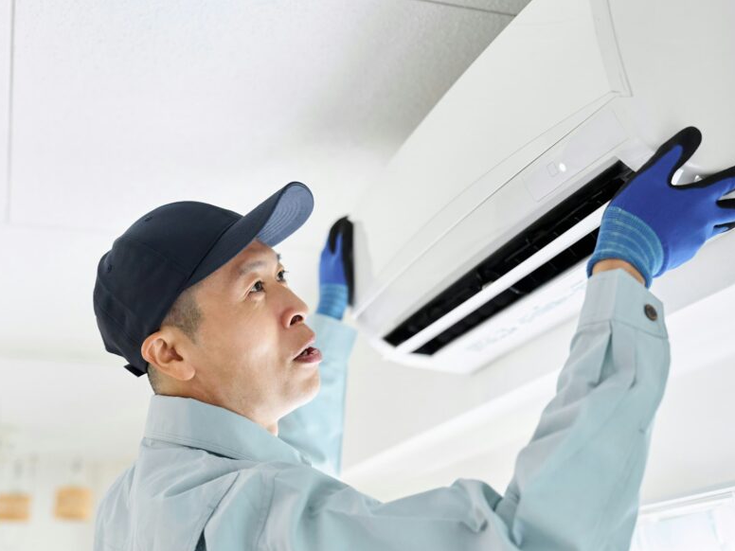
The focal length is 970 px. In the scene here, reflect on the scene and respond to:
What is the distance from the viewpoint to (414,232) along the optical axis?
149 centimetres

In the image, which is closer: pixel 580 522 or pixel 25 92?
pixel 580 522

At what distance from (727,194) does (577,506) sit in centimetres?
42

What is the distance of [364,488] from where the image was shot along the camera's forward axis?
3074 mm

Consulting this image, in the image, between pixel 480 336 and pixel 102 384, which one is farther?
pixel 102 384

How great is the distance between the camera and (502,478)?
6.92 feet

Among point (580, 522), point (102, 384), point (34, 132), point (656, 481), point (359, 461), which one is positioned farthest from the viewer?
point (102, 384)

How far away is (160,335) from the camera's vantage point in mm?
1257

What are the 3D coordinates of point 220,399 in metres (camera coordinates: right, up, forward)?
(-0.19, -0.16, 1.25)

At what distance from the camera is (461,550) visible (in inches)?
34.2

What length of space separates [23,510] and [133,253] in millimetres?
3666

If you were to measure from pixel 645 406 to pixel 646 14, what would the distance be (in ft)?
1.50

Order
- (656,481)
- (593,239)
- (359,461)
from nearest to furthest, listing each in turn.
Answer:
(593,239) → (656,481) → (359,461)

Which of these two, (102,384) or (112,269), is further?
(102,384)

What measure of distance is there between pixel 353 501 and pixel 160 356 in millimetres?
422

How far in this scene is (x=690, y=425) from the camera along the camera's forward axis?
1.46m

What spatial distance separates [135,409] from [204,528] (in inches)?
116

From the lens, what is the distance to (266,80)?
1.69 meters

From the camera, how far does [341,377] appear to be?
1.73 meters

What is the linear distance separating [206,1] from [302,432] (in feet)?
2.33

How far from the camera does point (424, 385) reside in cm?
224

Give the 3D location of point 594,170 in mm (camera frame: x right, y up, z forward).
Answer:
(265, 122, 1130)

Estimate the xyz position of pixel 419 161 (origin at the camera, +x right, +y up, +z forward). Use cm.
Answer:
(8, 18, 150)
